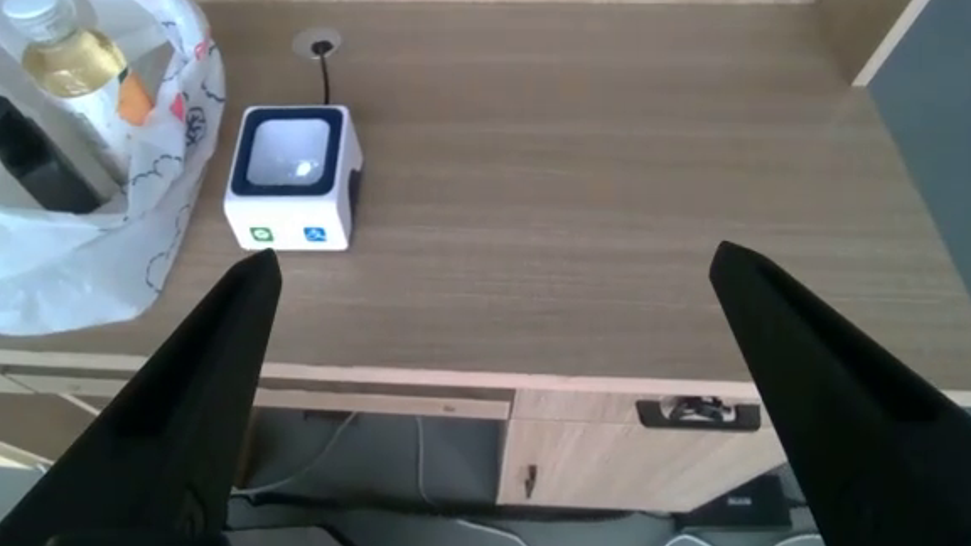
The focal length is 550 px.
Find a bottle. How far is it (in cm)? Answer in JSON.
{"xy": [71, 59], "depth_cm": 40.2}
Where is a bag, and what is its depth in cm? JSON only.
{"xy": [31, 270], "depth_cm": 39.1}
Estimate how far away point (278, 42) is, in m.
0.63
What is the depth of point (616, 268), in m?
0.45
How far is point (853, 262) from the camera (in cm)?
45.9
